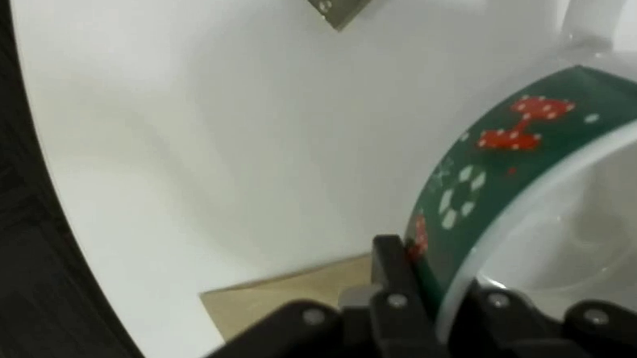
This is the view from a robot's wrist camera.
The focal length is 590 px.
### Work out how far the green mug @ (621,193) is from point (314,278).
119 mm

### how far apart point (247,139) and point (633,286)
147 mm

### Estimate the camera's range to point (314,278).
246 mm

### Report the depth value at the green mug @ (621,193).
201 mm

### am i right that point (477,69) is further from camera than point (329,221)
No

